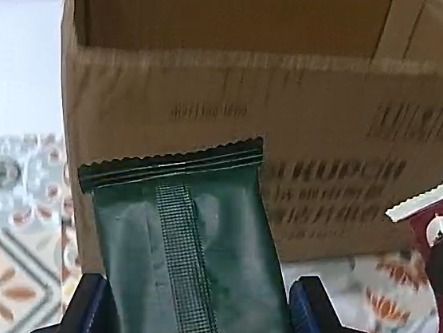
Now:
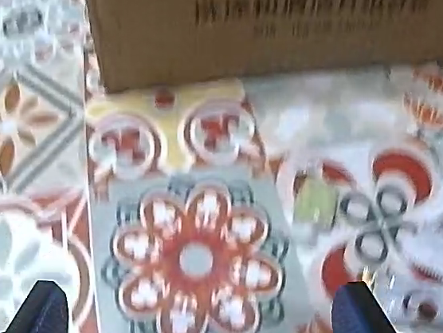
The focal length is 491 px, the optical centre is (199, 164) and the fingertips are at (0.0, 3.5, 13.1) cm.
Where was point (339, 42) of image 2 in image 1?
[310, 244]
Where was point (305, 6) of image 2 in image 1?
[283, 219]
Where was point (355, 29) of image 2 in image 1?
[327, 235]
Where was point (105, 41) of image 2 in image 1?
[88, 234]
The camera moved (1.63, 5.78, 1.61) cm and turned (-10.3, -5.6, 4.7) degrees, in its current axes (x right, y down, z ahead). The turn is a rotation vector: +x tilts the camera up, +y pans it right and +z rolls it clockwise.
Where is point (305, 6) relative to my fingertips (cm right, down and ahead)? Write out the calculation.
Match in image 1: (283, 219)
Lens distortion: too large to triangulate
Depth ≈ 23.7 cm
Right of the camera ≈ 5.4 cm
Down from the camera ≈ -8.0 cm
From the fingertips = (right, down, depth) - fingertips = (5.4, -8.0, 23.7) - (0.0, 3.5, 13.1) = (5.4, -11.5, 10.6) cm
Between the fingers? no
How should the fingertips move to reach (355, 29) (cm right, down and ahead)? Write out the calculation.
Match in image 1: (327, 235)
Lens distortion: too large to triangulate
Depth ≈ 25.5 cm
Right of the camera ≈ 8.6 cm
Down from the camera ≈ -7.4 cm
From the fingertips = (right, down, depth) - fingertips = (8.6, -7.4, 25.5) - (0.0, 3.5, 13.1) = (8.6, -10.9, 12.4) cm
Between the fingers? no
